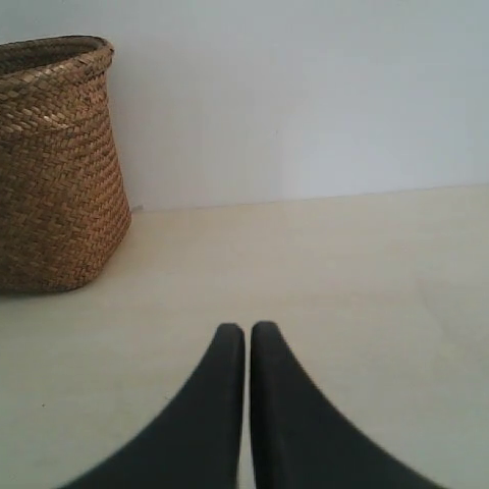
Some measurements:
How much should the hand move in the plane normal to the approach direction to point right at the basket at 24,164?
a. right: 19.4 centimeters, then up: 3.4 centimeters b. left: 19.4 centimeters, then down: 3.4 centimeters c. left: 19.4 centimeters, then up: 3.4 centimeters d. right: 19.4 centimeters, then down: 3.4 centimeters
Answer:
b
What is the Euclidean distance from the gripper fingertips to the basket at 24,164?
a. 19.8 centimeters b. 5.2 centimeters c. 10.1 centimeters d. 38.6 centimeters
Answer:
d
